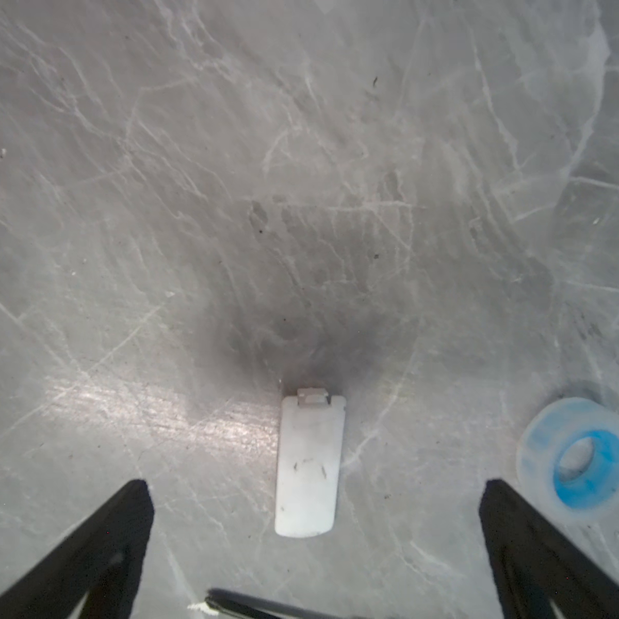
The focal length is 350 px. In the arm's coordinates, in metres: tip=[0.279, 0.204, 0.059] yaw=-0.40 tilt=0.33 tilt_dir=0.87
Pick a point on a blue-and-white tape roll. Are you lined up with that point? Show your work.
Blue-and-white tape roll: pixel (575, 499)
Where the gripper would land: (307, 427)
Offset right in the image ≈ 0.118 m
Offset up in the image ≈ -0.041 m
Image right, in the arm's axes = (cos(yaw), sin(yaw)) = (cos(-0.40), sin(-0.40)) = (0.921, -0.389)
Image up, in the arm's axes = (-sin(yaw), cos(yaw)) = (0.389, 0.921)
Move = offset right × image right + offset up × image up = 0.118 × (0.921, -0.389) + (-0.041) × (0.389, 0.921) = (0.093, -0.084) m
Target = tip + move = (0.279, 0.204) + (0.093, -0.084) = (0.372, 0.120) m
Distance to move = √(0.093² + (-0.084)²) = 0.125 m
Lined up (within 0.02 m)? 0.125 ≥ 0.02, so no
